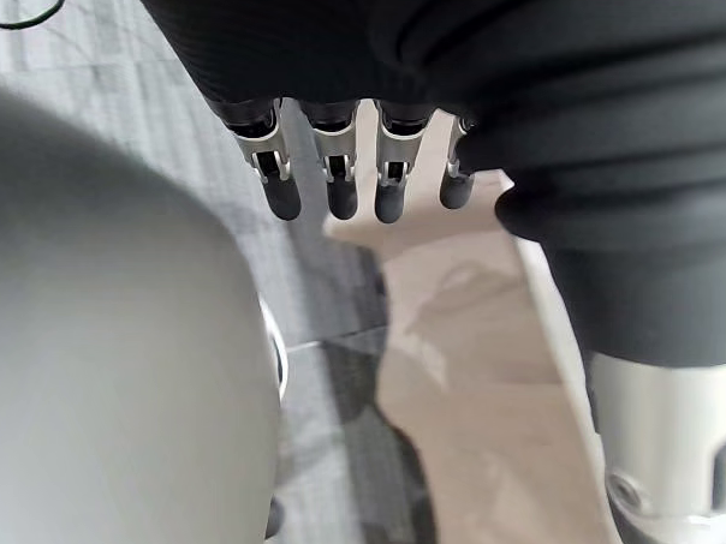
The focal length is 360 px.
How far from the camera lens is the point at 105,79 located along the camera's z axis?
542 mm

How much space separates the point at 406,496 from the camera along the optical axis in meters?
0.560

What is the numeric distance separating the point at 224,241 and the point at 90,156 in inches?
2.28

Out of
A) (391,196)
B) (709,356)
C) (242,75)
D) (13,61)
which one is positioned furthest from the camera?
(13,61)

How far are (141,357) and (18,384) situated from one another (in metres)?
0.026

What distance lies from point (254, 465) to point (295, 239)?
17.57 inches

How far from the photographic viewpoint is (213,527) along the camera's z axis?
0.348 feet

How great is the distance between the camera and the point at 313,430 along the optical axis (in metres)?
0.536

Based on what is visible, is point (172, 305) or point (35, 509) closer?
point (35, 509)

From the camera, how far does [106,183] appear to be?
4.51 inches

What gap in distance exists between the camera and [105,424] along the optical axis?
84mm

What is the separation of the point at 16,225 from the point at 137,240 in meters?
0.028

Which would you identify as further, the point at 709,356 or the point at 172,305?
the point at 172,305

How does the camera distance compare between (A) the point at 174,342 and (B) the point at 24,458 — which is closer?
(B) the point at 24,458

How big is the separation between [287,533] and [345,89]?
2.047ft

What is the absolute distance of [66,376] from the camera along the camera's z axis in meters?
0.082

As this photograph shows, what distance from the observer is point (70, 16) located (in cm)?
54.7

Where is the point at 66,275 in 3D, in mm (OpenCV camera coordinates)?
(-72, 1, 91)

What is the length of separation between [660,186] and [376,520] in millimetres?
641

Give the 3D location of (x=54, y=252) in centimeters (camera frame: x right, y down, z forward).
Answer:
(-7.5, -0.5, 9.1)

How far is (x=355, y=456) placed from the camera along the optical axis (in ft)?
1.795

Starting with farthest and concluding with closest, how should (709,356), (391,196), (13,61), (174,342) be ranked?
(13,61), (391,196), (174,342), (709,356)

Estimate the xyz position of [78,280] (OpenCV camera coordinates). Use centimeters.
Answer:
(-7.1, 0.2, 9.3)
